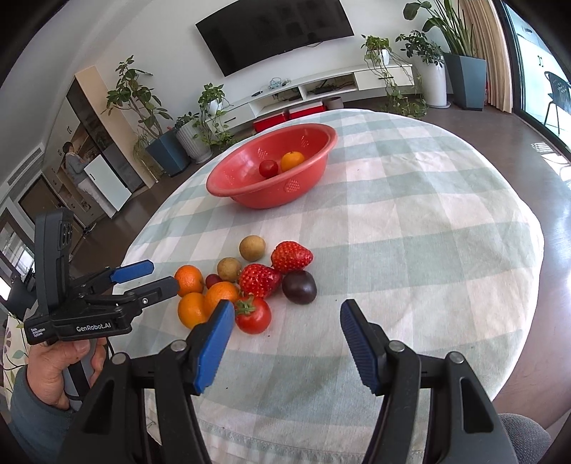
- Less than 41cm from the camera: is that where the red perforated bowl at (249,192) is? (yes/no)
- yes
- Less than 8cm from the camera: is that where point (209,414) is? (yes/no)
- no
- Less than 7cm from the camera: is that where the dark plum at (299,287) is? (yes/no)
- no
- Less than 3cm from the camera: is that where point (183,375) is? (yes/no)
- no
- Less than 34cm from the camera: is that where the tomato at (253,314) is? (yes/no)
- yes
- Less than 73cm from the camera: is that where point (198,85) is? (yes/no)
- no
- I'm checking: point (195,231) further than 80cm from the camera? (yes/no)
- no
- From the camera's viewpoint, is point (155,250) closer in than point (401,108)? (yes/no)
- yes
